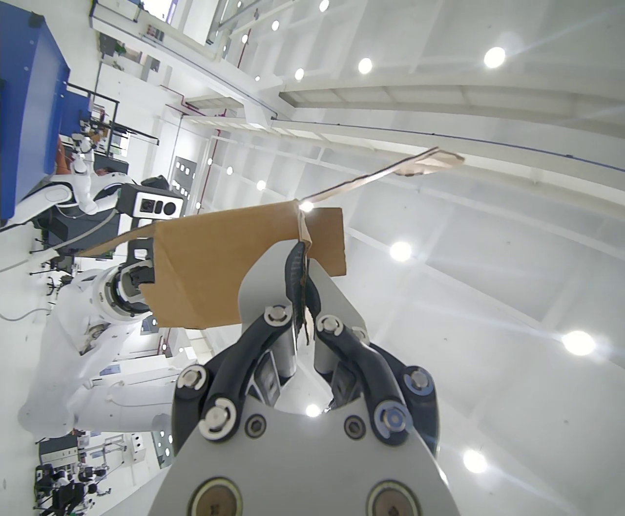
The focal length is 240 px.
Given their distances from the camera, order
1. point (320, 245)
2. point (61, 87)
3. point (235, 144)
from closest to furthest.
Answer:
point (320, 245) < point (61, 87) < point (235, 144)

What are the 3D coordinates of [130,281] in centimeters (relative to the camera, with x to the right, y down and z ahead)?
(-20.4, 2.1, 26.8)

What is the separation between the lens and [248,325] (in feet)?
0.315

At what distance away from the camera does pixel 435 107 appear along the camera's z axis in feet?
13.300

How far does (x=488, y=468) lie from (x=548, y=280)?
113.08 inches

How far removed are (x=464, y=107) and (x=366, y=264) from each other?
10.627 feet

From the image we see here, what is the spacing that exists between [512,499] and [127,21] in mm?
10649

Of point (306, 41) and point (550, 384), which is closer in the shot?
point (550, 384)

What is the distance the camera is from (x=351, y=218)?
18.091 ft

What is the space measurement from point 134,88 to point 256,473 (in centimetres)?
938.0

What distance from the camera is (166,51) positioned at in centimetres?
475.7

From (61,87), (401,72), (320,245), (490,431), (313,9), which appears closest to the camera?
(320,245)

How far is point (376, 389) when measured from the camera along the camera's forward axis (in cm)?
6.5

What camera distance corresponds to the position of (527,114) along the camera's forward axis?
3096 mm

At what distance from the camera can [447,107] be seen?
12.816 feet

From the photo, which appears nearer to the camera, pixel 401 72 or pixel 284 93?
pixel 401 72

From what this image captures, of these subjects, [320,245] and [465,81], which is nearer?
[320,245]

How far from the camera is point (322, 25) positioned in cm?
474.9

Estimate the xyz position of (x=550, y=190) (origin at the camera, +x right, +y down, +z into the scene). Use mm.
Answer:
(3464, -1029, 3035)

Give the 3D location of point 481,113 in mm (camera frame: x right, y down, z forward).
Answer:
(2910, -2461, 3610)

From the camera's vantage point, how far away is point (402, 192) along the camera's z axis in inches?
189.98

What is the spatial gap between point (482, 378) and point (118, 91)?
34.359ft

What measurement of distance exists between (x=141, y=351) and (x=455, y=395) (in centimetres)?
885.0
